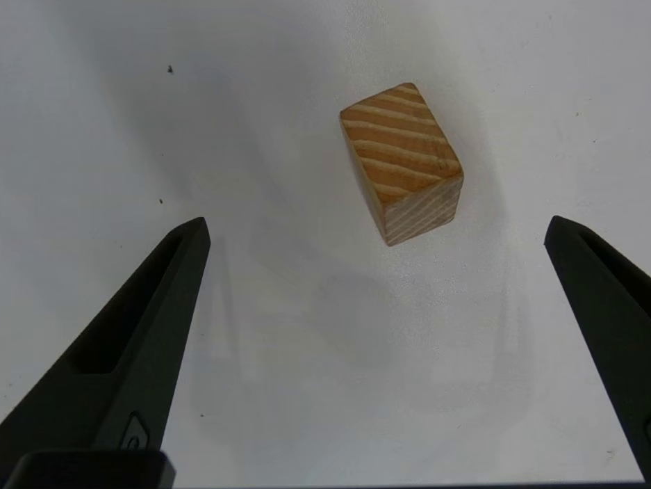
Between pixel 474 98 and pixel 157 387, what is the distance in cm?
12.1

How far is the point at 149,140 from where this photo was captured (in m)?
0.132

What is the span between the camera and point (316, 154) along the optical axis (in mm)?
140

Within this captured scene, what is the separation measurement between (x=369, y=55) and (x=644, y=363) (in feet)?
0.344

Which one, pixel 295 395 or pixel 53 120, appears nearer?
pixel 53 120

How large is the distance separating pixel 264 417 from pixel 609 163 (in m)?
0.159

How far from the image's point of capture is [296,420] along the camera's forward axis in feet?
0.574

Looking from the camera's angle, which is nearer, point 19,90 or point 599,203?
point 19,90

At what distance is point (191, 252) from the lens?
11.1cm

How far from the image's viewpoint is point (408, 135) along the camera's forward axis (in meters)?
0.129

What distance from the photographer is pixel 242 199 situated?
14.2 centimetres

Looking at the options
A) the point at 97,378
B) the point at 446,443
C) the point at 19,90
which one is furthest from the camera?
the point at 446,443

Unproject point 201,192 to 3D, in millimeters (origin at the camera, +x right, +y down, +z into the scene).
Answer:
(-38, -16, 139)

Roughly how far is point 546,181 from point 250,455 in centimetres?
15.3

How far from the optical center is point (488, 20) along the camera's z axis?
13.3cm

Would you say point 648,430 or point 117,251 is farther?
point 117,251

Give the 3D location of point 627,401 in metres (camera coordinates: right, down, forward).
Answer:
(0.061, 0.032, 0.086)

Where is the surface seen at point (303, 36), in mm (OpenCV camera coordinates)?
(-6, -59, 128)

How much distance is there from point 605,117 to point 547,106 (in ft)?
0.077

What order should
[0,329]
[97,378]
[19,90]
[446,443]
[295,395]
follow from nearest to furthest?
1. [97,378]
2. [19,90]
3. [0,329]
4. [295,395]
5. [446,443]

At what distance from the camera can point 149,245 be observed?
0.143 m

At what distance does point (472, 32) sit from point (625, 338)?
0.319 feet

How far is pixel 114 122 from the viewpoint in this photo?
12.9 centimetres
